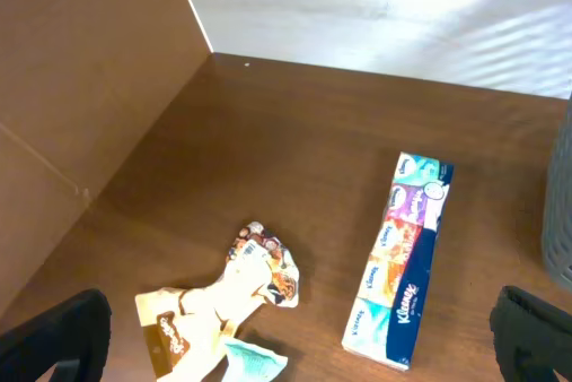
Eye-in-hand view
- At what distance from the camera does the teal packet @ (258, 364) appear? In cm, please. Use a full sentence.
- The range from the camera to the teal packet @ (258, 364) is 42.5 cm.
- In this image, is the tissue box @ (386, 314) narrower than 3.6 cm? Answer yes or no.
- No
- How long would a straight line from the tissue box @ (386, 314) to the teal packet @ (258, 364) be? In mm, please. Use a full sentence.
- A straight line from the tissue box @ (386, 314) to the teal packet @ (258, 364) would be 160 mm long.
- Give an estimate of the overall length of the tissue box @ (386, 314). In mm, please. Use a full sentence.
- End to end, the tissue box @ (386, 314) spans about 262 mm.
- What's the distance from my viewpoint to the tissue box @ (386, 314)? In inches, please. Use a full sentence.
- The tissue box @ (386, 314) appears at a camera distance of 15.8 in.
